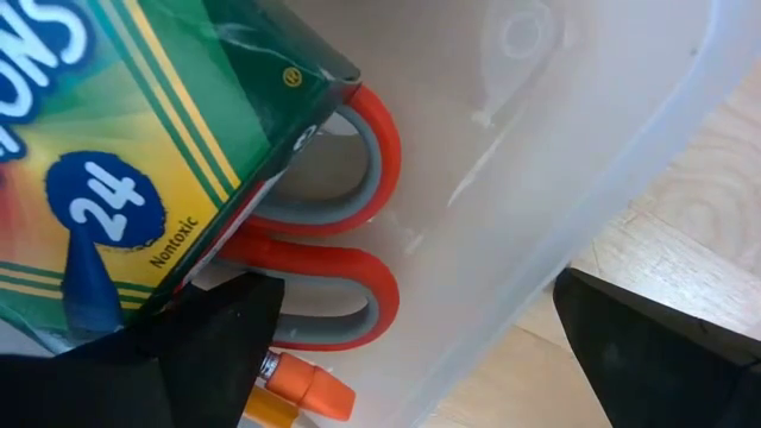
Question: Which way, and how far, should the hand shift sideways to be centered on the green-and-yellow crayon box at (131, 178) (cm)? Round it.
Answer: left: 5

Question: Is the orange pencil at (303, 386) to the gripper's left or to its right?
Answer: left

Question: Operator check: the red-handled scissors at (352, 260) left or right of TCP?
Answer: left

